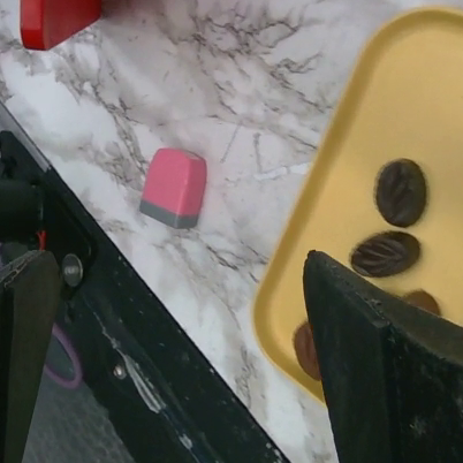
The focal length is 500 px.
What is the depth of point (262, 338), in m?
0.317
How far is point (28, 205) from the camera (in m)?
0.471
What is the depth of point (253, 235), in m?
0.334
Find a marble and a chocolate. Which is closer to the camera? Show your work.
Marble: at (249, 0), depth ≈ 33.4 cm
Chocolate: at (402, 187), depth ≈ 25.3 cm
Comparison: 25.3 < 33.4
Answer: chocolate
